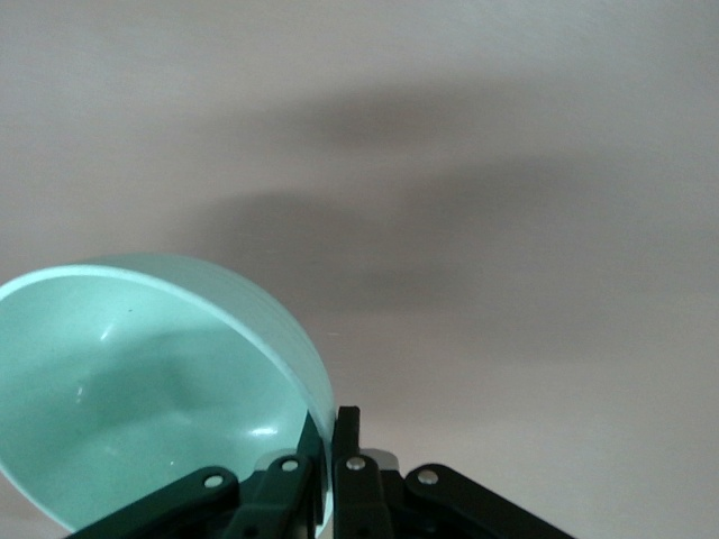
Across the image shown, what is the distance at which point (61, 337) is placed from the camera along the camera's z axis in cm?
16.1

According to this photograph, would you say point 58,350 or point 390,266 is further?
point 390,266

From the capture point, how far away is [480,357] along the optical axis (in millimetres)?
288

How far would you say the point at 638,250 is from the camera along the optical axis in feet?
0.776

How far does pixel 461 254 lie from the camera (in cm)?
25.8

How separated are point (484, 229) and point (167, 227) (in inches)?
8.11

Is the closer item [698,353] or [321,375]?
[321,375]

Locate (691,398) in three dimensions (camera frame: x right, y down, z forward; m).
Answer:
(0.206, 0.080, 0.270)

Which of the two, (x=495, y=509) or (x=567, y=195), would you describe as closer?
(x=495, y=509)

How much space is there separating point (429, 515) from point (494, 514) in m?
0.017

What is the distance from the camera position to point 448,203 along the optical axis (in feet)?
0.808

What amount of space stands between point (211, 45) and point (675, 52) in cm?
22.7

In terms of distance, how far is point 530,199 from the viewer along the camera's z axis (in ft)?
0.774

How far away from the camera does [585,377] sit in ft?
0.915

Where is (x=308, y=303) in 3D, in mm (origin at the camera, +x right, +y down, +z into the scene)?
(-37, 22, 296)

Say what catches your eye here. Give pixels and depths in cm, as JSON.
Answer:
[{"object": "green bowl", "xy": [147, 382], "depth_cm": 18.7}]

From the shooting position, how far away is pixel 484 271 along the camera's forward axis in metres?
0.260

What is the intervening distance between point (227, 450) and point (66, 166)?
0.738 ft
